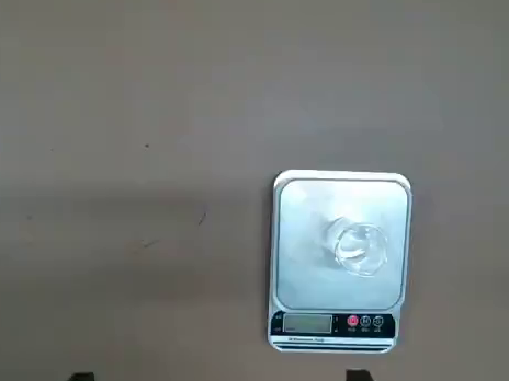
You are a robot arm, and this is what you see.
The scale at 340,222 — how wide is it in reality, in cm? 14.3 cm or so.
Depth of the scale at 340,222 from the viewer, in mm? It's 441 mm away.
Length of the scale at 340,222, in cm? Approximately 20.1 cm.
